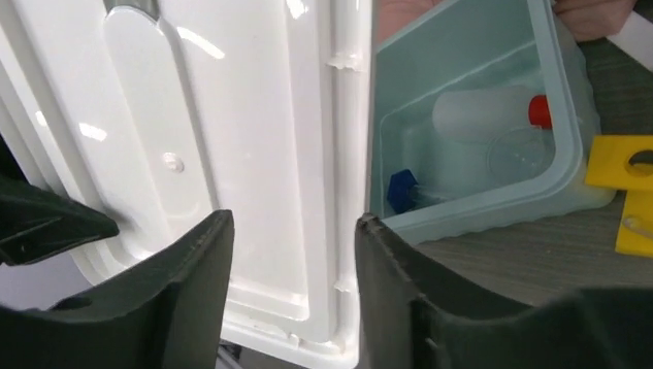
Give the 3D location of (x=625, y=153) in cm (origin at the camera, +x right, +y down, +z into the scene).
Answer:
(21.4, -2.3, 33.0)

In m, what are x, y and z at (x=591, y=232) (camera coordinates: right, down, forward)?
(0.241, 0.043, 0.421)

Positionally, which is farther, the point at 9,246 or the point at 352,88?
the point at 9,246

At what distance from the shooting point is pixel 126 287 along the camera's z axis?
3.19 inches

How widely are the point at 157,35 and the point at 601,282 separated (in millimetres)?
412

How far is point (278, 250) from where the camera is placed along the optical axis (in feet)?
0.793

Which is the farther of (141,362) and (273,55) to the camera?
(273,55)

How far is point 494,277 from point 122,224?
37.5 cm

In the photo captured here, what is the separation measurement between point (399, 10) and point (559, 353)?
604 mm

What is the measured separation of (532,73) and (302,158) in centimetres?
39.8

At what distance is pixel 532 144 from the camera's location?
473mm

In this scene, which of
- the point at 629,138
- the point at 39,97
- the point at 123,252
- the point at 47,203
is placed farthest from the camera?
the point at 629,138

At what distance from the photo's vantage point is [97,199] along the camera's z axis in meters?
0.281

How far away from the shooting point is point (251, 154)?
0.206 meters

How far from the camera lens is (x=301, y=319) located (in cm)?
26.3

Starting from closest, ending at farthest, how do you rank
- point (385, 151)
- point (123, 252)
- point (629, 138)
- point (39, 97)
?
point (39, 97) < point (123, 252) < point (629, 138) < point (385, 151)

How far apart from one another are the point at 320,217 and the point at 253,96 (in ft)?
0.208

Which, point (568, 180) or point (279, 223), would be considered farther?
point (568, 180)

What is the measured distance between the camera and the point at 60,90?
22.5 cm

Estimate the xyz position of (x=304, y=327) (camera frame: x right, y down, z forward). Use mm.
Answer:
(-13, 84, 267)

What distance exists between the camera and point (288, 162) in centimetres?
20.0

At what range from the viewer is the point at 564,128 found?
0.312 m

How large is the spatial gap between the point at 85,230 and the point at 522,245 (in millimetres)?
403
